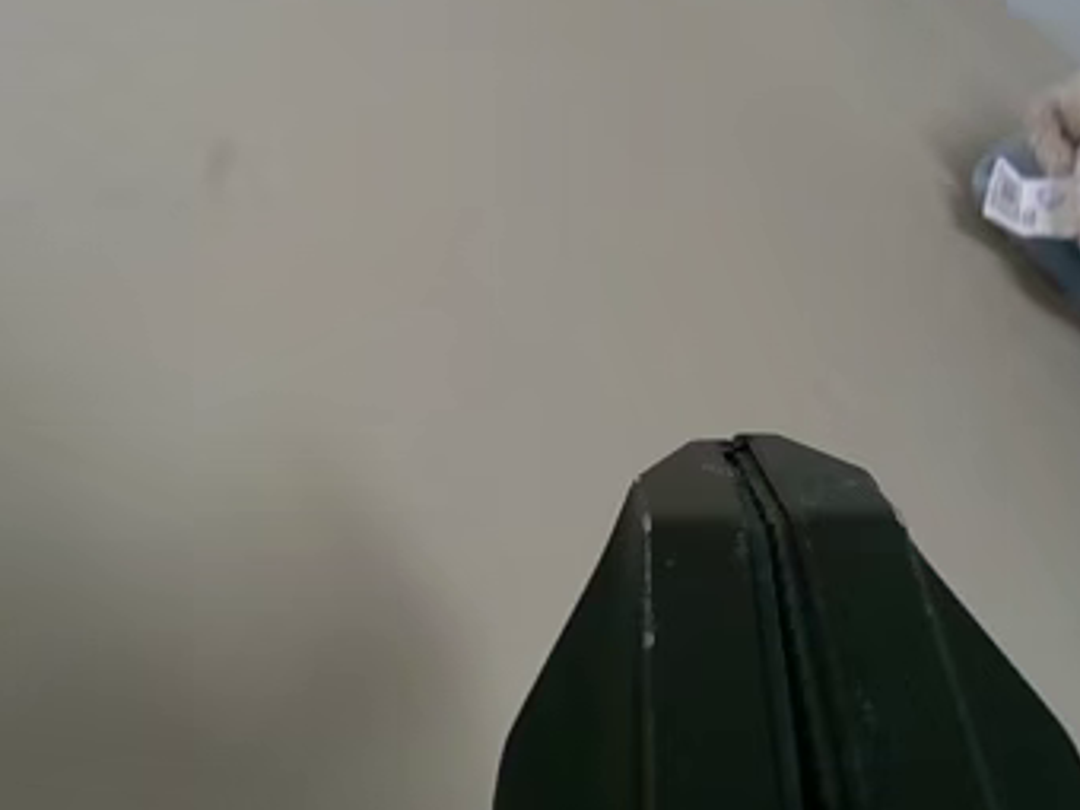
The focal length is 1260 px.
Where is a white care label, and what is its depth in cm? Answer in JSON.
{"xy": [1033, 208], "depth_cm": 37.4}
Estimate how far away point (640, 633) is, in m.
0.07
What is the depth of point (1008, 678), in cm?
6.8
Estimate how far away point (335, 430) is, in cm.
18.3
